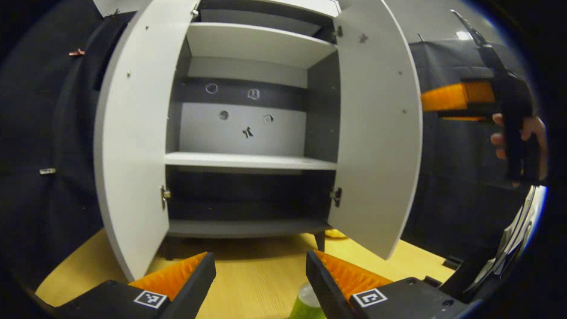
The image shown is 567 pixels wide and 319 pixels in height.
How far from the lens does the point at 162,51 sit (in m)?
0.256

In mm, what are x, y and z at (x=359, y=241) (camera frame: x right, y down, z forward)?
(196, 229, 414)

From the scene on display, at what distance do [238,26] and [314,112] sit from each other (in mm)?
455

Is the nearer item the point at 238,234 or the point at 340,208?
the point at 238,234

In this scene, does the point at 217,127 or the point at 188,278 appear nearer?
the point at 188,278

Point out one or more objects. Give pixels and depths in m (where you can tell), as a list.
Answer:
- wooden table (243, 294): 0.346 m
- bottle (306, 312)
- grey cabinet (252, 126): 0.727 m

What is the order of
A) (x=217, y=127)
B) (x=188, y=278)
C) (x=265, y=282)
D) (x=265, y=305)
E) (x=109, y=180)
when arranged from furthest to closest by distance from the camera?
(x=217, y=127) > (x=265, y=282) > (x=265, y=305) > (x=109, y=180) > (x=188, y=278)

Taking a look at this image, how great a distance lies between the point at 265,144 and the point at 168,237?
0.520 meters

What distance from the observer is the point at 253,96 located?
715 millimetres

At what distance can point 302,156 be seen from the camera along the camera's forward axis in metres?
0.809

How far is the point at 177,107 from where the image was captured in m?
0.535

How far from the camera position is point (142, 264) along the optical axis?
20.7cm

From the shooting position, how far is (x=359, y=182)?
45.8 cm

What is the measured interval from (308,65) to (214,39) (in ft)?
1.342

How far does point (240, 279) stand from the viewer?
40.2 centimetres

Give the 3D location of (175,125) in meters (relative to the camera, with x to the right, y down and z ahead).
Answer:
(-0.348, -0.129, 0.544)

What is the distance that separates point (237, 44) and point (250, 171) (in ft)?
1.771

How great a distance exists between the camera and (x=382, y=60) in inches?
14.12
